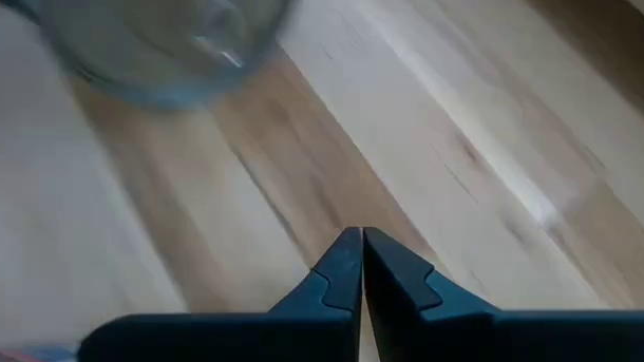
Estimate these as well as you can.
the surface at (262, 63) range from camera (inches): 6.1
nearest to cam (the surface at (334, 289)|the surface at (330, 87)): surface at (334, 289)
the surface at (571, 59) observed depth (inches): 6.5
